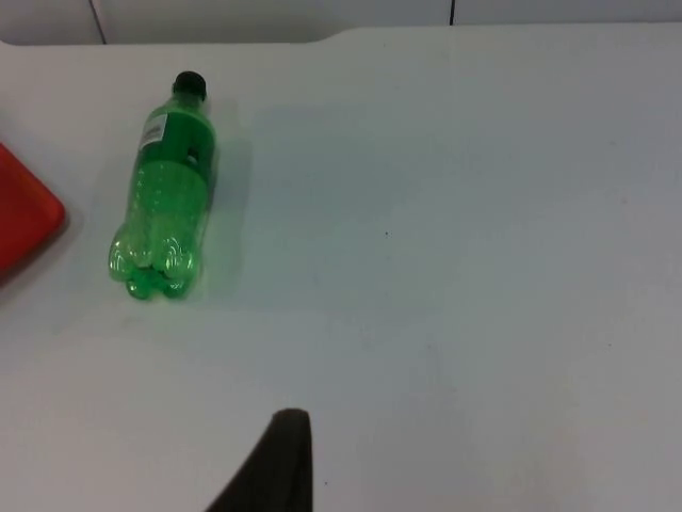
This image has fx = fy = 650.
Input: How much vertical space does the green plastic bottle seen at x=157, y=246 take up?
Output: 63 millimetres
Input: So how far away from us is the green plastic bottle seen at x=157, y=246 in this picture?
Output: 469 millimetres
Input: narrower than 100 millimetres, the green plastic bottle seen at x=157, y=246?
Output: yes
